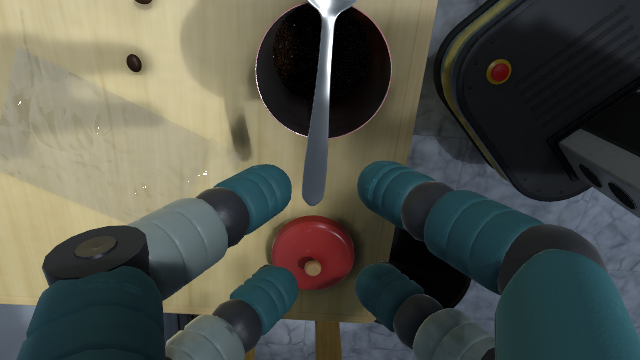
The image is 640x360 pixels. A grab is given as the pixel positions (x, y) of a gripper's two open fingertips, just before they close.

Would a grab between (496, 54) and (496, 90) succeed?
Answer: Yes

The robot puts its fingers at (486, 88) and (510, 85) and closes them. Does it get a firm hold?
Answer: No

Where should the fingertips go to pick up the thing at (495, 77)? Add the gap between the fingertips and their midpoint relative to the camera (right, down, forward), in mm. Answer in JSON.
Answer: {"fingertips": [[491, 86], [507, 57]], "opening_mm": 59, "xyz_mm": [344, -206, 750]}

